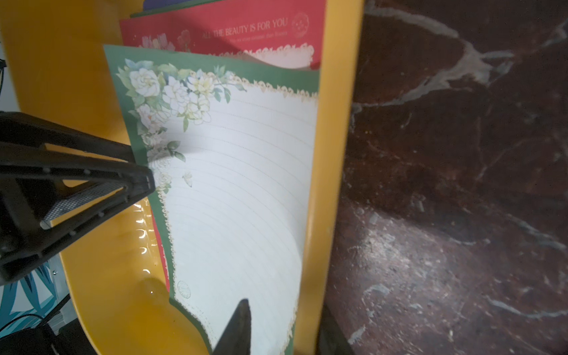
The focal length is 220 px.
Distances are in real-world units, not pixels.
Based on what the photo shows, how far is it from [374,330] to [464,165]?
0.356 feet

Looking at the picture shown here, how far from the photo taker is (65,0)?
16.9 centimetres

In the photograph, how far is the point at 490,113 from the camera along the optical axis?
0.097 metres

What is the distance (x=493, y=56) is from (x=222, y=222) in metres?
0.173

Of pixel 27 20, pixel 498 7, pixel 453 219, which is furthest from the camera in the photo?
pixel 27 20

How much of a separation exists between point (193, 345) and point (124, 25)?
275 mm

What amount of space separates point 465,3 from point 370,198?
88 mm

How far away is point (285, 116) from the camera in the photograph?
0.433 ft

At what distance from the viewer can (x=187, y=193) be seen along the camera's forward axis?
0.183 m

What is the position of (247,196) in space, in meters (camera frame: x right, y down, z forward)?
(-0.025, 0.012, 0.155)

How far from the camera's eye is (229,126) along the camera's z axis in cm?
14.8

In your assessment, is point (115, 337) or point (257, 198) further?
point (115, 337)

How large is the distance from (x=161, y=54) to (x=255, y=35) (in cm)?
7.4

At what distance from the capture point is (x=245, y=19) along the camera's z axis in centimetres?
13.1

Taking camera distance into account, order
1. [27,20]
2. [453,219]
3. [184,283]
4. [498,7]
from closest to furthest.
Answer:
1. [498,7]
2. [453,219]
3. [27,20]
4. [184,283]

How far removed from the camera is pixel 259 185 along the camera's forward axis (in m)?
0.149

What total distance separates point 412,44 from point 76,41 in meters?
0.240

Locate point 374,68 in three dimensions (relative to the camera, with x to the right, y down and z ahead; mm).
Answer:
(45, -50, 114)

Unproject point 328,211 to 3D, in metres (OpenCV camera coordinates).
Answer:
(0.012, 0.009, 0.063)

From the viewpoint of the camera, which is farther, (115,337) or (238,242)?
(115,337)

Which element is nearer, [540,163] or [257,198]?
[540,163]

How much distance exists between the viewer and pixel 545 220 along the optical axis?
9.6 centimetres

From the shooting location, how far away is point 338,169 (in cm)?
5.9
